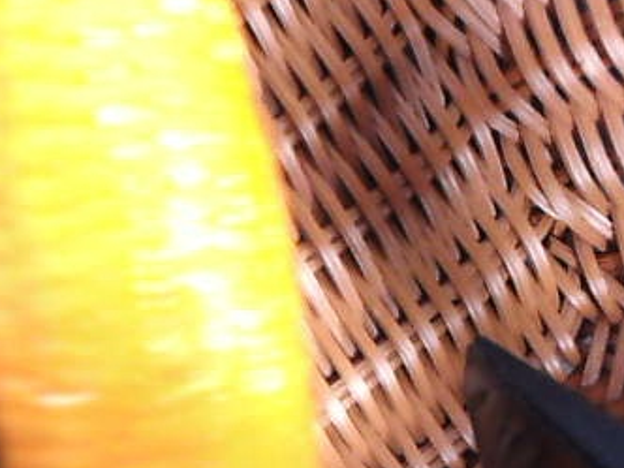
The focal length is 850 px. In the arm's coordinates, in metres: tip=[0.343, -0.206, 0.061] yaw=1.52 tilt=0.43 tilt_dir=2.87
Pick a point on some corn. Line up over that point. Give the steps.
Corn: at (126, 254)
Where the gripper would land: (231, 366)
Gap right in the image ~ -0.015 m
Gap up in the image ~ 0.017 m
Image right, in the arm's axes = (cos(yaw), sin(yaw)) = (cos(1.52), sin(1.52)) = (0.051, 0.999)
Image up, in the arm's axes = (-sin(yaw), cos(yaw)) = (-0.999, 0.051)
Move = gap right * image right + gap up * image up = -0.015 * (0.051, 0.999) + 0.017 * (-0.999, 0.051) = (-0.018, -0.014) m
New position = tip + move = (0.343, -0.206) + (-0.018, -0.014) = (0.325, -0.220) m
Length of the move = sqrt((-0.018)**2 + (-0.014)**2) = 0.023 m
Lined up to begin with (within 0.02 m)? 0.023 >= 0.02, so no
